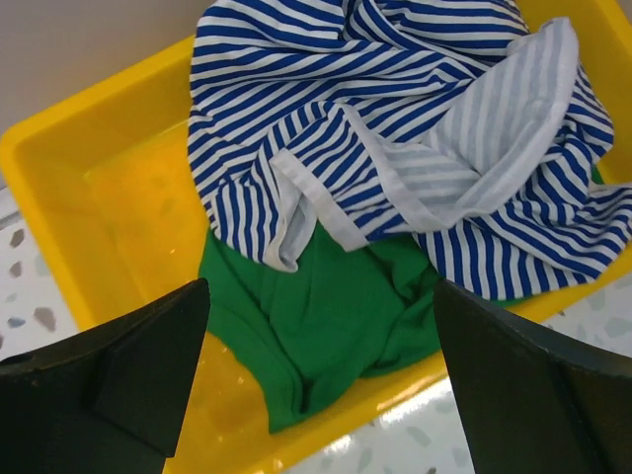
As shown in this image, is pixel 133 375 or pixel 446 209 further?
pixel 446 209

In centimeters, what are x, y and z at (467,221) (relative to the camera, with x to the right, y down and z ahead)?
(8.2, -1.2, 22.1)

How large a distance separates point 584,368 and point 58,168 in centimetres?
28.9

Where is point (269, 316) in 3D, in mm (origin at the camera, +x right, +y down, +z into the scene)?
(-35, 47, 251)

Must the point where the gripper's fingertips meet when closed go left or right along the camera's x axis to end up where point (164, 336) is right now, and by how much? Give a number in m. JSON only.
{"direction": "left", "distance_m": 0.043}

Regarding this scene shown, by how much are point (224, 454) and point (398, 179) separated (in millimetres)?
204

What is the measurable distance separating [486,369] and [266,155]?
178mm

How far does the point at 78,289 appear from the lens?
21.6 cm

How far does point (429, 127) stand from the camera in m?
0.228

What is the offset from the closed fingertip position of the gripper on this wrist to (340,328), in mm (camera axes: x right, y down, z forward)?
(11, 35, 92)

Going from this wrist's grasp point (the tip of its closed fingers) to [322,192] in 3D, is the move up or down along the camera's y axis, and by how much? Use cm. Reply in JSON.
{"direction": "up", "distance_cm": 4.6}

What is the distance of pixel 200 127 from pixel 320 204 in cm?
9.4

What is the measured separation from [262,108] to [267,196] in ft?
0.175

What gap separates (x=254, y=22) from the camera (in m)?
0.210

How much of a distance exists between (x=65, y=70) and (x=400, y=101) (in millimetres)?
194

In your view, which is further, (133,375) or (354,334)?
(354,334)

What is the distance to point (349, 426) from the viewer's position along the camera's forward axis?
213mm

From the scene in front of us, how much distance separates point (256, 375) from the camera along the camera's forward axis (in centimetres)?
25.0

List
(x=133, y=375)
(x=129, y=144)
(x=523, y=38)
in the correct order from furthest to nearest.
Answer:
(x=129, y=144) > (x=523, y=38) > (x=133, y=375)

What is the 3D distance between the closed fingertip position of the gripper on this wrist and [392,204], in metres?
0.078

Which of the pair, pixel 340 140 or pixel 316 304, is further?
pixel 316 304

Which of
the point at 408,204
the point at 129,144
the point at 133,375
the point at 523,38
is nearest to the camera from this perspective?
the point at 133,375

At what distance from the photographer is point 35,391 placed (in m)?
0.060

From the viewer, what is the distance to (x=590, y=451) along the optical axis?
0.065 meters

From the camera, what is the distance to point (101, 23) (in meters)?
0.202

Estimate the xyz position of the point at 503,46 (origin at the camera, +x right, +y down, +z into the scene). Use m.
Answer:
(0.108, -0.118, 0.231)

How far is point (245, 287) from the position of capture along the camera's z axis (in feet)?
0.835
